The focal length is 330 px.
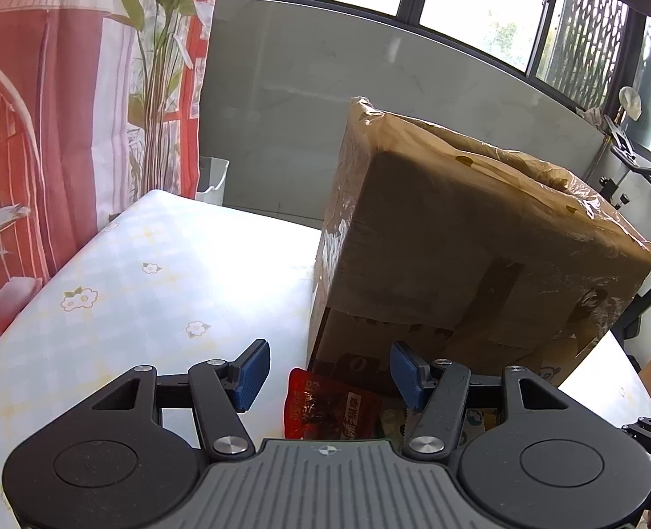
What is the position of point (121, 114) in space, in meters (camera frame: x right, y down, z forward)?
(-0.317, -0.234, 0.409)

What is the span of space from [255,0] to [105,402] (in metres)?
1.49

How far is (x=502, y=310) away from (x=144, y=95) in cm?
58.9

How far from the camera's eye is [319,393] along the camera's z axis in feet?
0.88

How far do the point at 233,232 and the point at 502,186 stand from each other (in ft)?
1.24

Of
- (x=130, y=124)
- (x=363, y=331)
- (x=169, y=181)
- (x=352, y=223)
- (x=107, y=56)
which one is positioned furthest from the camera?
(x=169, y=181)

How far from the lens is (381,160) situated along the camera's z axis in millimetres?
173

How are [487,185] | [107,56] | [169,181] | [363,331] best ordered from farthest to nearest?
[169,181] > [107,56] > [363,331] > [487,185]

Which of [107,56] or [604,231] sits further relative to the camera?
[107,56]

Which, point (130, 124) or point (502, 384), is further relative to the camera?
point (130, 124)

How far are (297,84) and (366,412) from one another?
134.0 centimetres

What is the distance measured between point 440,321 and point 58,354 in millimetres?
340

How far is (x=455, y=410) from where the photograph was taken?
72 millimetres

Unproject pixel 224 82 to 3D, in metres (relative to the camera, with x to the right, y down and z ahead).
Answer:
(-0.429, -0.774, 1.220)

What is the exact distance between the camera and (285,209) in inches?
63.41

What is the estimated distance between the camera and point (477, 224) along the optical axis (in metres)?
0.19

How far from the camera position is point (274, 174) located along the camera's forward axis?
4.906 ft

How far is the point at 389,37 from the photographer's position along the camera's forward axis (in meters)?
1.15

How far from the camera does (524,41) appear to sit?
4.042ft

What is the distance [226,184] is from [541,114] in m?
1.64

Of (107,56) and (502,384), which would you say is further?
(107,56)

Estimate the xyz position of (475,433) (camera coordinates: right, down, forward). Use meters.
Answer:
(0.116, 0.130, 0.214)

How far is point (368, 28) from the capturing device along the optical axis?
3.695 ft
